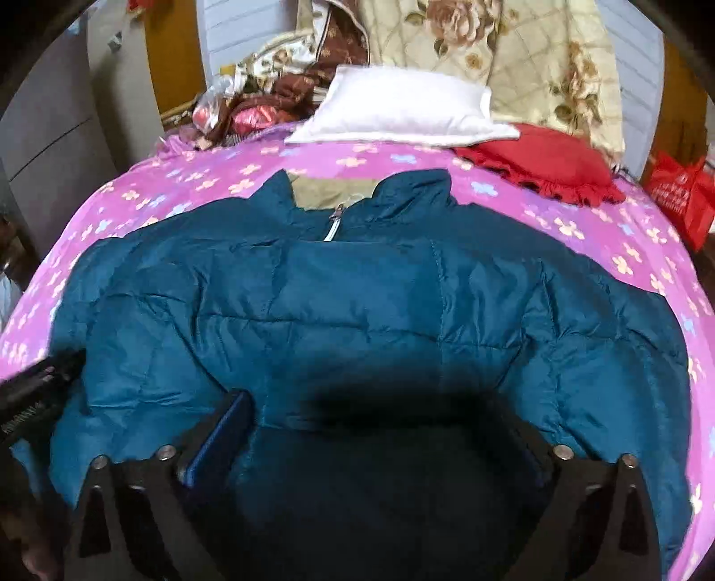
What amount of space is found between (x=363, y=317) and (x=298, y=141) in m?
0.48

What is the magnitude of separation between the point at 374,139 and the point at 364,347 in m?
0.46

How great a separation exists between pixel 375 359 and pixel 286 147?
1.605 feet

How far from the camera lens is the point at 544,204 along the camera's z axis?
0.30 m

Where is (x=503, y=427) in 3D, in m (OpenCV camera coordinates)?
(0.050, 0.039, 0.081)

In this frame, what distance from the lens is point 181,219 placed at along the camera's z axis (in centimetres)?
23.3

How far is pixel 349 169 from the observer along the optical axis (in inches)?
13.58

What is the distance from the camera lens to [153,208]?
337 mm

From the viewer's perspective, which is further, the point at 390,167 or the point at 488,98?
the point at 488,98

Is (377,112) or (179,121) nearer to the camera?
(377,112)

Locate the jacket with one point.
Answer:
[357, 304]

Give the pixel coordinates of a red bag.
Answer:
(679,192)

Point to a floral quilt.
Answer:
(513, 49)

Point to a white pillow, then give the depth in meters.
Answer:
(401, 112), 0.413 meters

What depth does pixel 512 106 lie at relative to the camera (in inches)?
21.97

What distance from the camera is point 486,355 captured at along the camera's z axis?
0.12 m

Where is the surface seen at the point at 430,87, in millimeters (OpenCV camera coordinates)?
(156, -509, 440)

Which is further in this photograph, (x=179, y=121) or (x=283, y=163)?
(x=179, y=121)

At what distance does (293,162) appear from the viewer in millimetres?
380

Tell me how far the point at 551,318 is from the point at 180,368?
0.20 m

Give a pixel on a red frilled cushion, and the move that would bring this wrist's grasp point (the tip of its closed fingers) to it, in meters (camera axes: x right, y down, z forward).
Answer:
[540,166], offset (0.293, -0.282, 0.198)

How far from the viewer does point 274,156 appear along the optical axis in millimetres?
406
